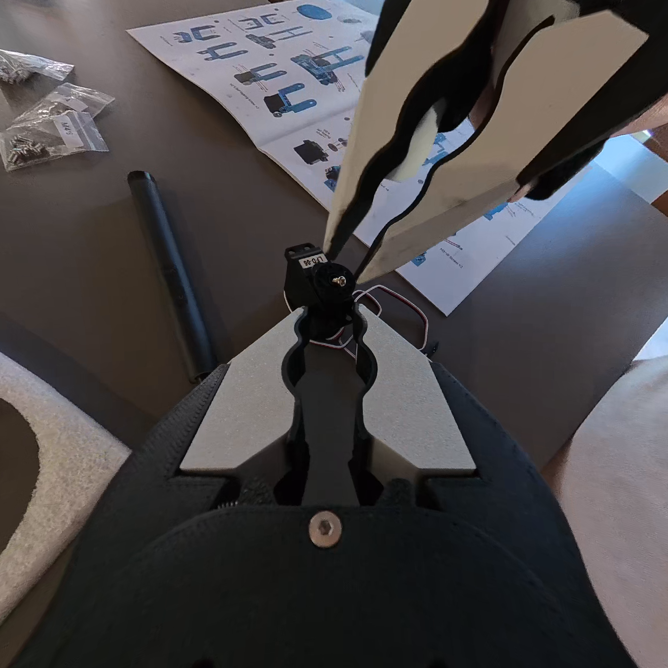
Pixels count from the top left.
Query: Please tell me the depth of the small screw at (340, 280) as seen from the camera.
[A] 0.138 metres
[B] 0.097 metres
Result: A
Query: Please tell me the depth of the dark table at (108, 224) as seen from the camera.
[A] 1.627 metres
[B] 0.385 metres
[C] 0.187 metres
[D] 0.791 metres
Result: C
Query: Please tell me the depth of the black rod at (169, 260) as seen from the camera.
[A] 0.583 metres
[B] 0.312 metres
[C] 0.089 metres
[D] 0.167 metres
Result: D
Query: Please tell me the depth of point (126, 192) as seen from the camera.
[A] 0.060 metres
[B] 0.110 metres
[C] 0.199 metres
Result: C
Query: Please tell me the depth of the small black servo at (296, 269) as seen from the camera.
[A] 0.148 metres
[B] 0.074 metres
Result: A
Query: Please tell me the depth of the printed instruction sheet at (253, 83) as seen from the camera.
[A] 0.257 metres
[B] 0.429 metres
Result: A
